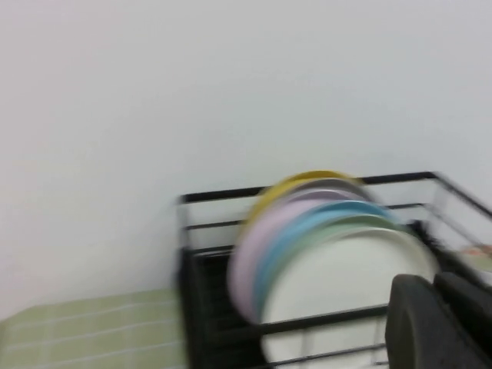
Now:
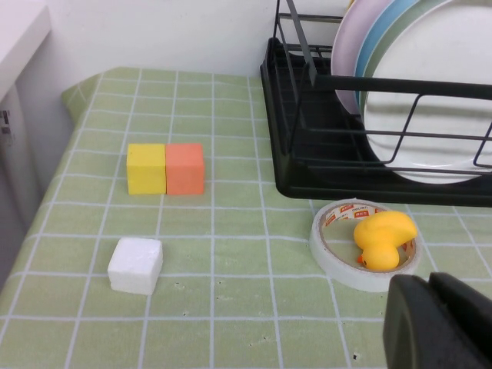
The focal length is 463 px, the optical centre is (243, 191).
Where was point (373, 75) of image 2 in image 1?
[267, 306]
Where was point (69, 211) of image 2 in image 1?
out of view
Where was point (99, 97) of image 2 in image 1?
[10, 351]
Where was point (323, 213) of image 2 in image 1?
out of view
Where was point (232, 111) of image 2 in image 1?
[148, 338]
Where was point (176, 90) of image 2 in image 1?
[90, 323]
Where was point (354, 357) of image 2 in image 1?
out of view
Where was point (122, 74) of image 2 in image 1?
[34, 315]
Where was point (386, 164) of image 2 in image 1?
out of view
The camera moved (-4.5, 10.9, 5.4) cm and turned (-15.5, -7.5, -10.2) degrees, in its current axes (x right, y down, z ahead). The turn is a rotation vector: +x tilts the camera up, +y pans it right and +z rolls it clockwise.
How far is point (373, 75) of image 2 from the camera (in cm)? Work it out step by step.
Same point in image 1: (267, 306)
Lens distortion: small
Corrected for the turn = (267, 306) rotated by (15.5, 7.5, 10.2) degrees = (317, 187)
Disparity in y = 187 − 75 = 112 px
Pixels from centre = 187 − 191 = -4 px
Depth = (focal length × move down − pixels from centre × move ahead) / disparity = (463 × 10.9 − (-4) × 5.4) / 112 = (5046.7 − (-21.6)) / 112 = 5068.3 / 112 = 45.3 cm
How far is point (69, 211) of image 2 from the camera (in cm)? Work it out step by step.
Same point in image 1: out of view, so can't triangulate
Estimated depth ≈ 44.1 cm
